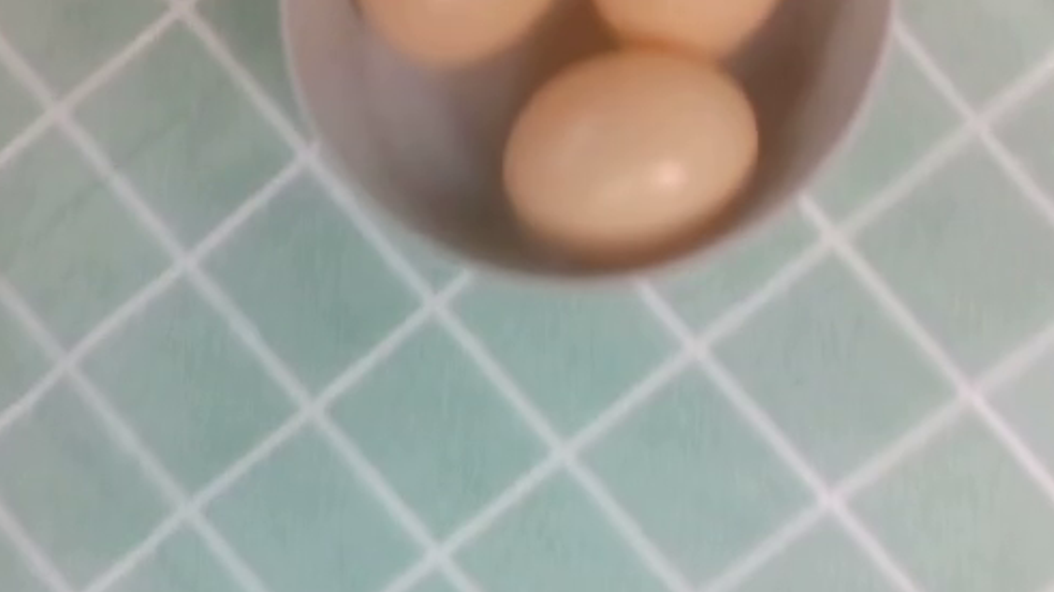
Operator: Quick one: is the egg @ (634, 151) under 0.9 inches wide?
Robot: No.
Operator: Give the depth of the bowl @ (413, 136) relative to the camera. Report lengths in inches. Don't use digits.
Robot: Twelve inches.
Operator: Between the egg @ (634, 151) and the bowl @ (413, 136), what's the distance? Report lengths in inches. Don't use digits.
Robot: Two inches.
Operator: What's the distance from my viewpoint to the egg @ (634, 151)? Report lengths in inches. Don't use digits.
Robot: Ten inches.
